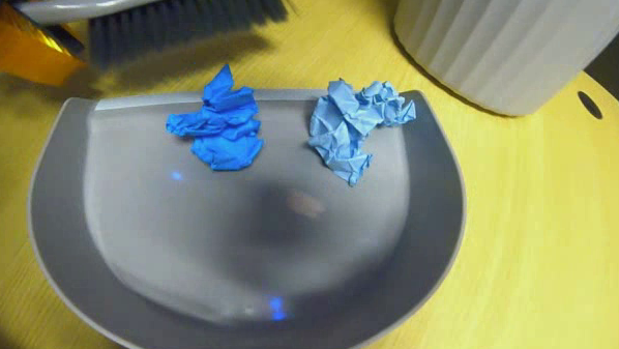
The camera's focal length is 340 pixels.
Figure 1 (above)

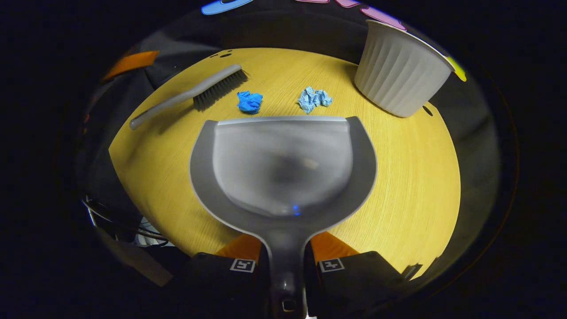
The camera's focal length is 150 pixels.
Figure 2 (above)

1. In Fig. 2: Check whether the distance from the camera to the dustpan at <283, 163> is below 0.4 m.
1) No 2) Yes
2
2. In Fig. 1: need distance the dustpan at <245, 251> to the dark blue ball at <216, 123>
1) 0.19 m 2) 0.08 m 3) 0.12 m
2
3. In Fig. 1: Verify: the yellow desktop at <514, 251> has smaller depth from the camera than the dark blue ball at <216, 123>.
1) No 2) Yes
1
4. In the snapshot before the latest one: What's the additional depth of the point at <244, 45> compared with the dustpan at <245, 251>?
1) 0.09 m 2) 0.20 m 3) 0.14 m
3
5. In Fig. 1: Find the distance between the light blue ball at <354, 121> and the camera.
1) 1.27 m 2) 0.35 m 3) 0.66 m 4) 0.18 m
4
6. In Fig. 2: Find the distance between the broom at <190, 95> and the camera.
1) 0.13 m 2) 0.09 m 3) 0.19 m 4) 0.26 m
3
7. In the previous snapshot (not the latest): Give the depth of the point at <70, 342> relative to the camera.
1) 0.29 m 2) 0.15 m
2
